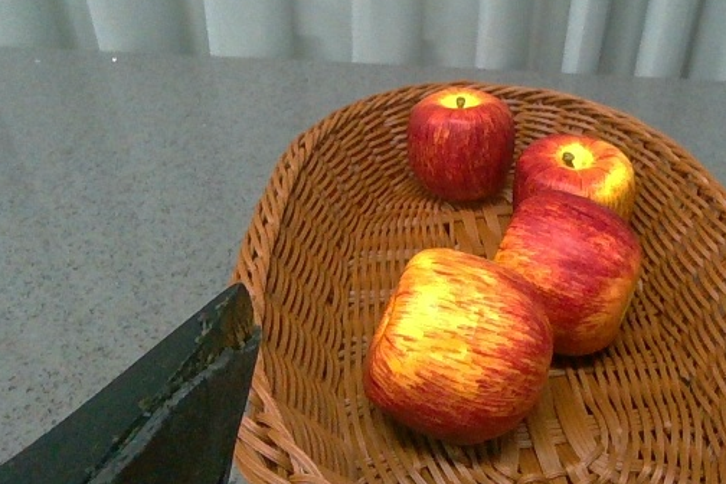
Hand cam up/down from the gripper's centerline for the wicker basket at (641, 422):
down
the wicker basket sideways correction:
right by 7.9cm
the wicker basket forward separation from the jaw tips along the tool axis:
7.7cm
